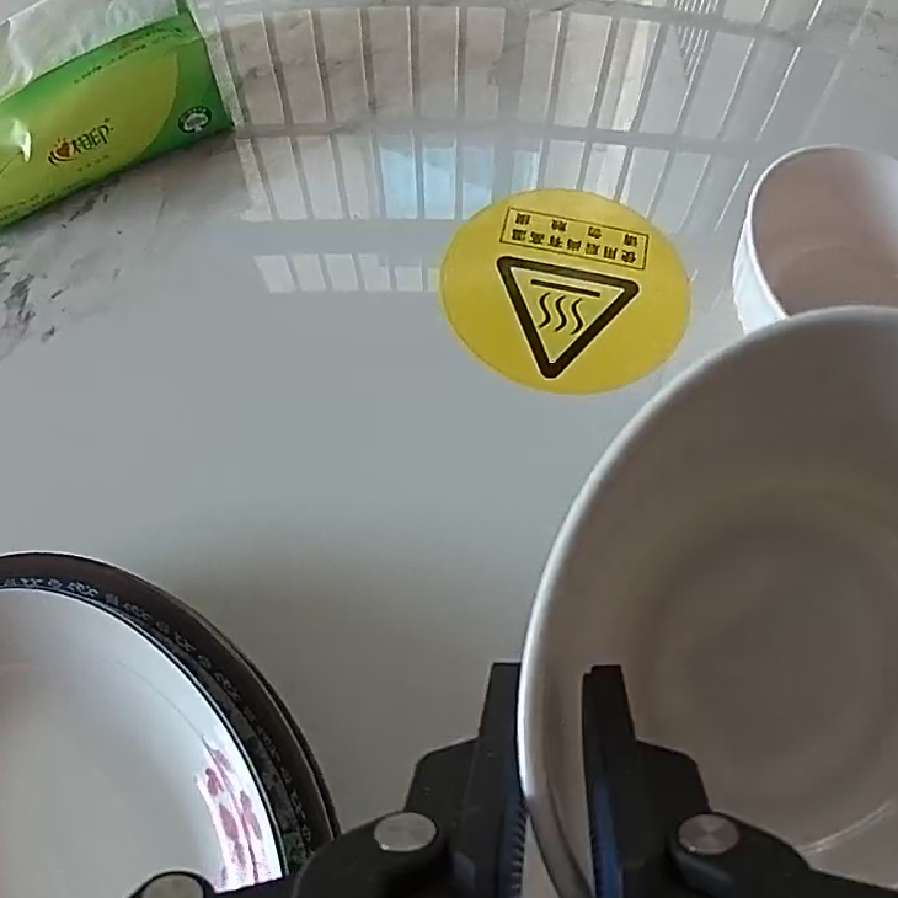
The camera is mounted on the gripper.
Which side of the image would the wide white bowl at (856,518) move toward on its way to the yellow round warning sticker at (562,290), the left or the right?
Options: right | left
left
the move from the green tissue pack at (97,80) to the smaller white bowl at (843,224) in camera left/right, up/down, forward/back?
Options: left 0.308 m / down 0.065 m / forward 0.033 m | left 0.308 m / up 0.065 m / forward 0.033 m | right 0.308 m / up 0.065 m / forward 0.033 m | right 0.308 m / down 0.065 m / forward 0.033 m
right 0.308 m / down 0.065 m / forward 0.033 m
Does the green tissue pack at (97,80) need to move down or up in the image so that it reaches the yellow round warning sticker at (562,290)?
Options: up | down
down
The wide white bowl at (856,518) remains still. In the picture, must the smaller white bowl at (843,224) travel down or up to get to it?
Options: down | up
down
